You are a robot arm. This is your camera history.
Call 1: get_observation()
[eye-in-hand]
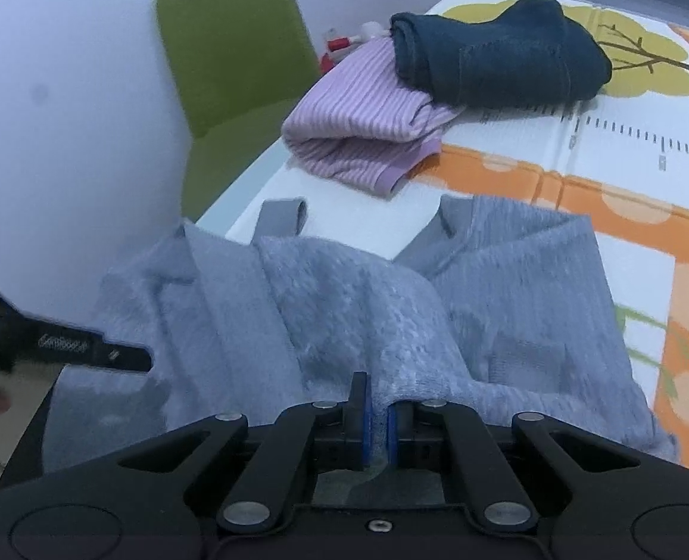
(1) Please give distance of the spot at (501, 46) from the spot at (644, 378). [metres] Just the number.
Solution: 0.35
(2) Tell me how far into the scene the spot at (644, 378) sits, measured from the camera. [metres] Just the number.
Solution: 0.28
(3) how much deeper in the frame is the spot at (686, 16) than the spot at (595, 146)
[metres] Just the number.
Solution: 0.59
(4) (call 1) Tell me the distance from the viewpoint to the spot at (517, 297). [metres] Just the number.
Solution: 0.31
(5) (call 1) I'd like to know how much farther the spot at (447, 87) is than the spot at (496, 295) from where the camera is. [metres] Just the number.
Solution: 0.11
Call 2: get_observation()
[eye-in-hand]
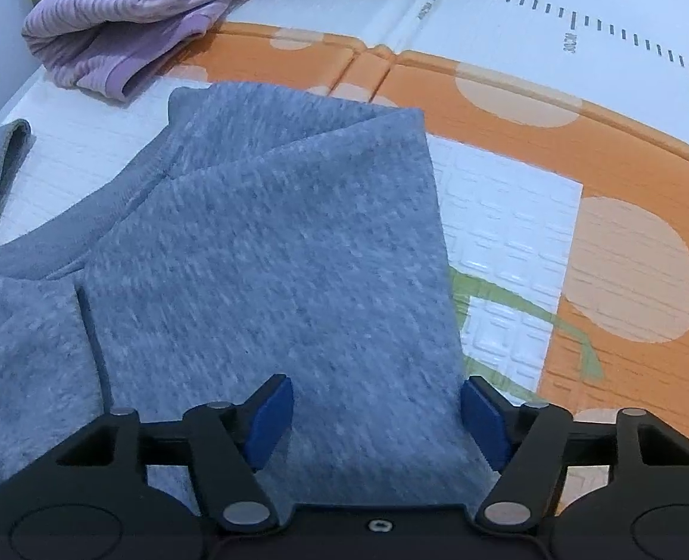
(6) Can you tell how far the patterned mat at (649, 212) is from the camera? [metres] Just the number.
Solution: 0.20
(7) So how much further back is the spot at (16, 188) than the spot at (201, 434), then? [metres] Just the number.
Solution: 0.15
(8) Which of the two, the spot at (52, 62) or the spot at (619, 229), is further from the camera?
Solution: spot at (52, 62)
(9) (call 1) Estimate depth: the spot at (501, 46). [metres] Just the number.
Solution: 0.41
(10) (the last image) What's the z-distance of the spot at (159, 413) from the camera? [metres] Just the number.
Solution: 0.15
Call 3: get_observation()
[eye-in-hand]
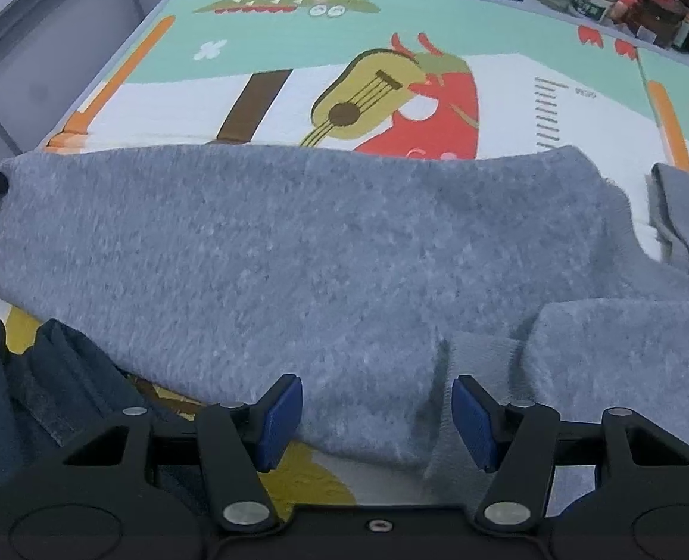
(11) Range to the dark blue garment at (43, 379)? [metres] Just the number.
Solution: 0.18
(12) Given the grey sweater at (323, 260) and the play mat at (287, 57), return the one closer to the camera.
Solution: grey sweater
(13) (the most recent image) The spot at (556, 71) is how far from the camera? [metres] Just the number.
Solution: 0.35
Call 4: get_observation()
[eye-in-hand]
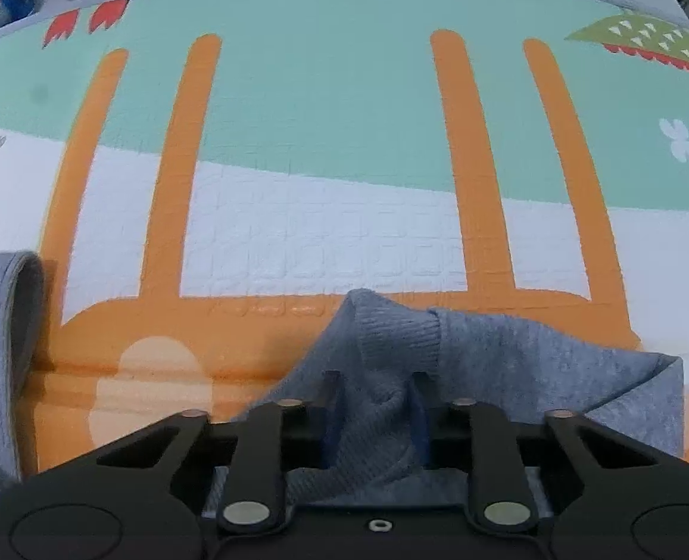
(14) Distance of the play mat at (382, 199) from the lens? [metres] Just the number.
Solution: 0.21
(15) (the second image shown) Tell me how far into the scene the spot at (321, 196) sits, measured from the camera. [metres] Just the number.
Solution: 0.17
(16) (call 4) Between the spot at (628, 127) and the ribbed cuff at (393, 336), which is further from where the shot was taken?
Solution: spot at (628, 127)
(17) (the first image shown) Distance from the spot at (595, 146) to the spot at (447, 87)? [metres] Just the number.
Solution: 0.17
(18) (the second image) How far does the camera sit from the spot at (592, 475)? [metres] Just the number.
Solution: 0.14
